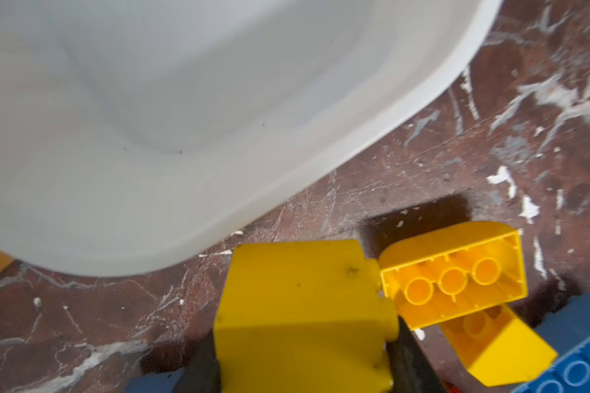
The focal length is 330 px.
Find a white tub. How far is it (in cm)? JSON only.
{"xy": [135, 40], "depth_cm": 13.7}
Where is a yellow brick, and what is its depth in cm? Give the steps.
Position in the image: (304, 320)
Edge pixels: (215, 340), (397, 330)
Apparent span = √((397 - 215)² + (340 - 330)²) = 182 px
Actual span ≈ 4.2 cm
Depth = focal length × actual span / apparent span = 330 × 4.2 / 182 = 7.6 cm
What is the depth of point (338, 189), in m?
0.160
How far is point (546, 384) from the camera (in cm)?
16.1
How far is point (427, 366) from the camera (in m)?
0.072
